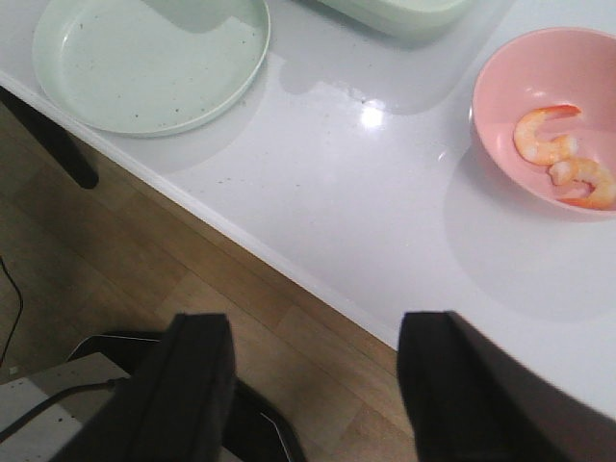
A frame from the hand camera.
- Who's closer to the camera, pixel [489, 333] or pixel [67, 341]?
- Pixel [489, 333], by the look of it.
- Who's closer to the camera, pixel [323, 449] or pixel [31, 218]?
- Pixel [323, 449], by the look of it.
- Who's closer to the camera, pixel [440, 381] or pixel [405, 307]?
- Pixel [440, 381], by the look of it.
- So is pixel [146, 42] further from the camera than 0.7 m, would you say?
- No
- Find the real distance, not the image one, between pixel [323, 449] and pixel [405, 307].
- Around 0.80 m, point to point.
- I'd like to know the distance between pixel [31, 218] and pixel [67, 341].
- My estimate is 0.33 m.
